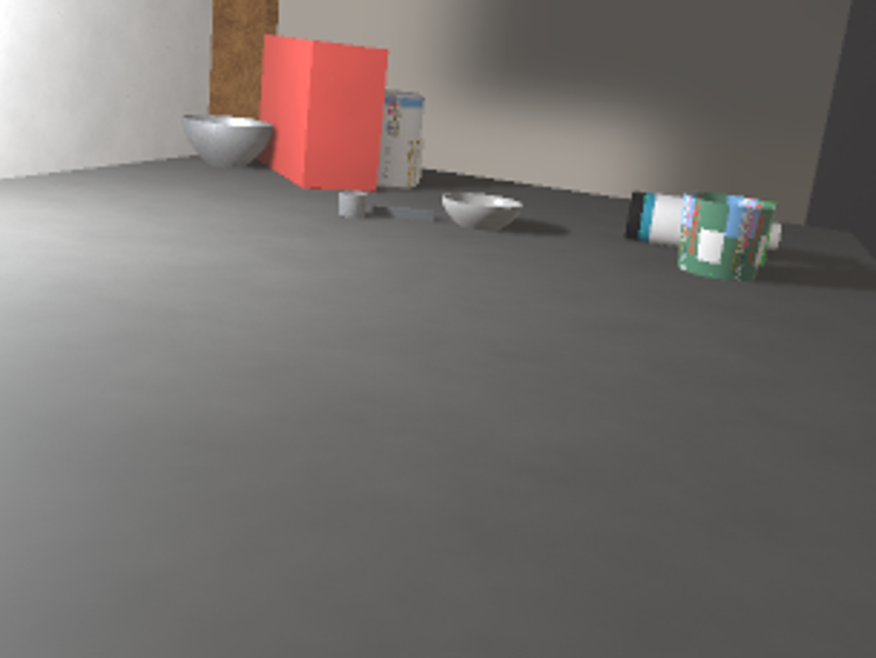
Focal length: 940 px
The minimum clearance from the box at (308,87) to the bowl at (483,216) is 16cm.
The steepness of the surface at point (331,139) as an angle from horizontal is 90°.
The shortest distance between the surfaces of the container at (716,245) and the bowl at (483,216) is 17cm.
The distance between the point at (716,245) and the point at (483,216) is 24cm.
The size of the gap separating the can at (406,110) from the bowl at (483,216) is 18cm.
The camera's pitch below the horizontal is 16°.
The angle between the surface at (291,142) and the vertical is 0°.
